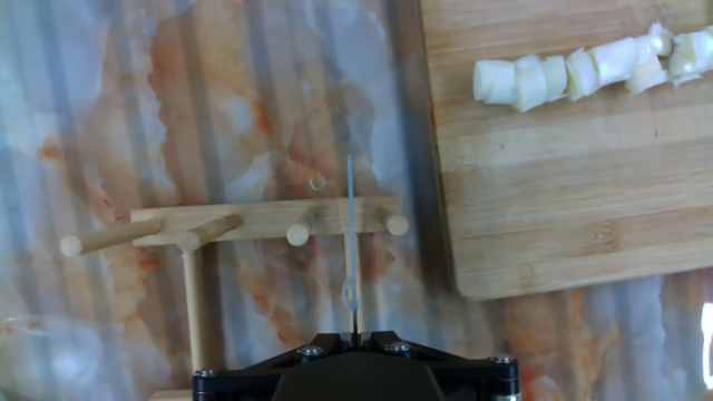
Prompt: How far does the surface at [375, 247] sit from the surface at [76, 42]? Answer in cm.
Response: 21.6 cm

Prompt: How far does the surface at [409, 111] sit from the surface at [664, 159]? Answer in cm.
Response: 15.4 cm

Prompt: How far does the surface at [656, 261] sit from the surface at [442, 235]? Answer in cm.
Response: 12.9 cm

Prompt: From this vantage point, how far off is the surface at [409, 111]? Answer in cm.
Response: 30.9 cm

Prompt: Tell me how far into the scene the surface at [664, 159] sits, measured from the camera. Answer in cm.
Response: 30.0 cm

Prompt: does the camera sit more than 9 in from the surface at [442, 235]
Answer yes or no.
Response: yes

